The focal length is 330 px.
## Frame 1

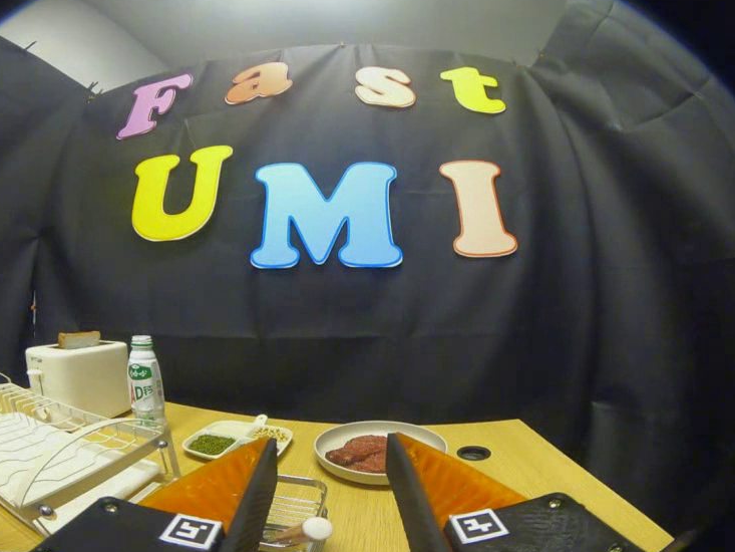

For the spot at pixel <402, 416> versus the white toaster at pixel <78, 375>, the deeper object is the spot at pixel <402, 416>.
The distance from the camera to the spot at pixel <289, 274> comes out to 74.2 cm.
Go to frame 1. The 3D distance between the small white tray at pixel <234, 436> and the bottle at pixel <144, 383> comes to 18.0 cm.
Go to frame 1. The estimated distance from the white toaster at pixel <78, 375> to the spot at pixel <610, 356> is 109.5 cm.
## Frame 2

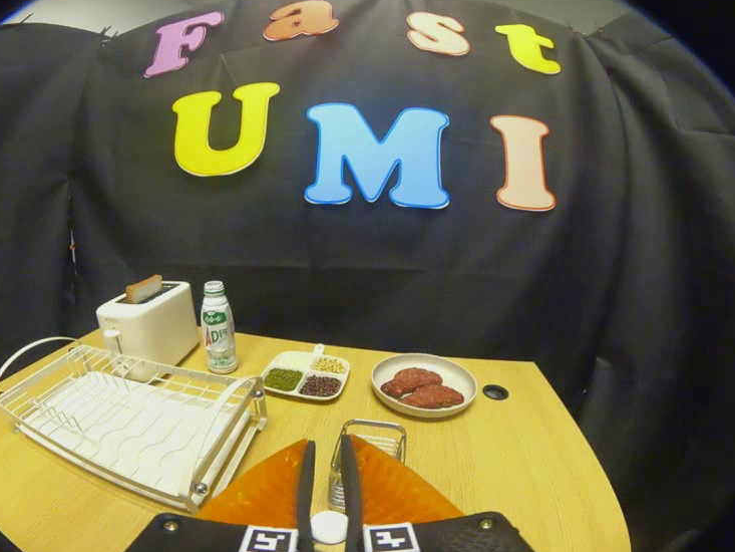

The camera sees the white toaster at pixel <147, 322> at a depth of 47.5 cm.
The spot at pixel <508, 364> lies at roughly 70.4 cm from the camera.
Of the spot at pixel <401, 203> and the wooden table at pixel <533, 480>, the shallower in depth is the wooden table at pixel <533, 480>.
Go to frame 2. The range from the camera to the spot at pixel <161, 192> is 75.8 cm.
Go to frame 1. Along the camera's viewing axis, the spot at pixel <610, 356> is 61.3 cm out.
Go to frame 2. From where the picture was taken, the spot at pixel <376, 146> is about 75.1 cm away.
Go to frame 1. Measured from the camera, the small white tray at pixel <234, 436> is 44.5 cm away.
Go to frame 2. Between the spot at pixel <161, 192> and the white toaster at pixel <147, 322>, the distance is 49.8 cm.
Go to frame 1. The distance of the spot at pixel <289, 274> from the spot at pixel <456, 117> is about 70.9 cm.
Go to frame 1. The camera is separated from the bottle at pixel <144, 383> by 41.5 cm.
